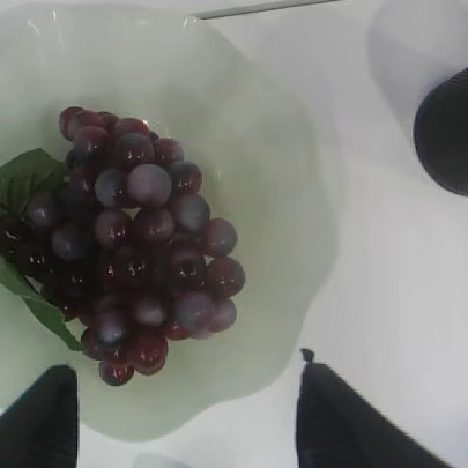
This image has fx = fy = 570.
(1) If the gripper is at the image centre, which way, right or left, must it move in the image to reach the plate located at [161, 67]?
A. left B. right
Solution: A.
(2) Pulling the plate located at [161, 67] toward the side edge of the photo it's closest to: left or right?
A. right B. left
Solution: B.
